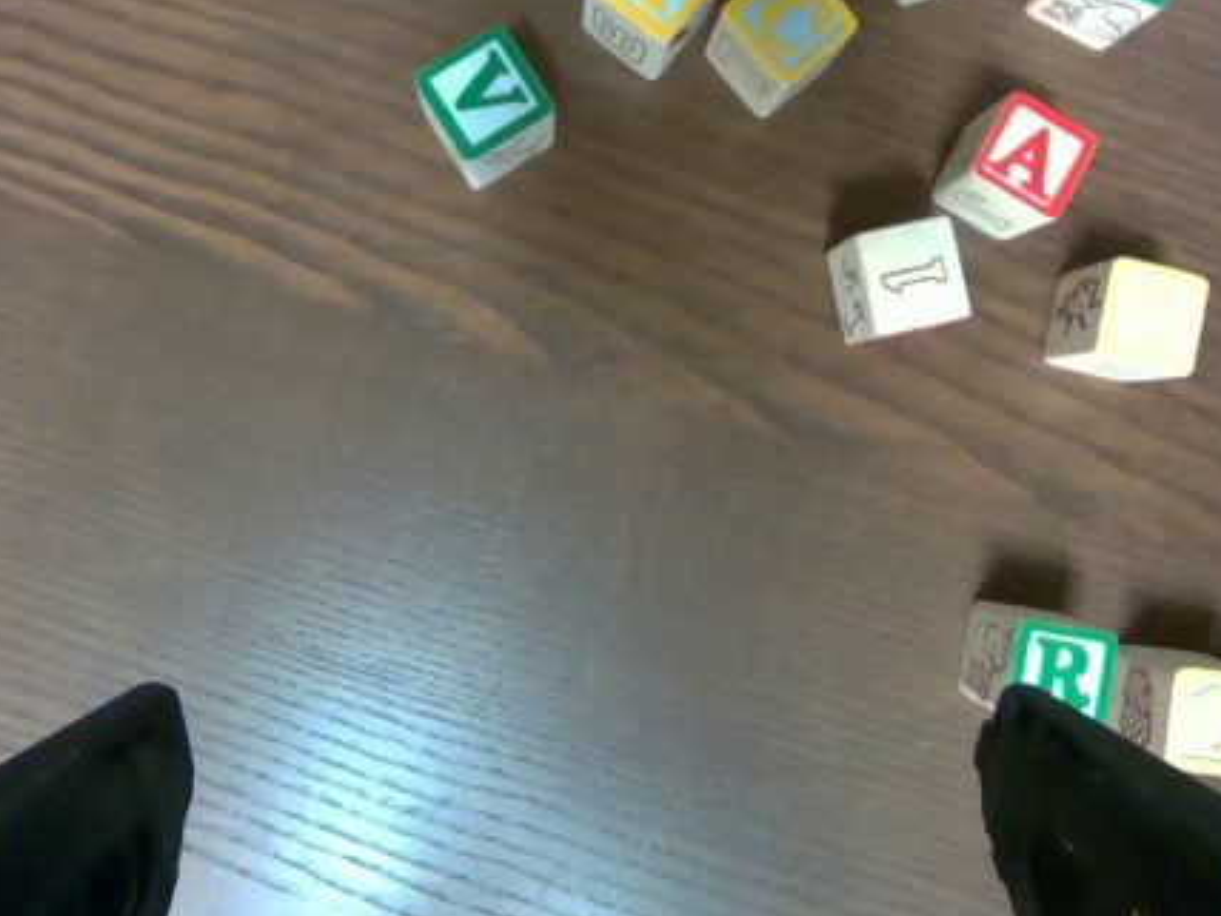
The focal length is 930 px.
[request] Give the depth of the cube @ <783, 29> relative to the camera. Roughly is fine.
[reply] 27 centimetres
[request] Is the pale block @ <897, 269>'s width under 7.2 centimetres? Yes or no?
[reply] yes
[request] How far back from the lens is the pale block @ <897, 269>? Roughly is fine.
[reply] 26 centimetres
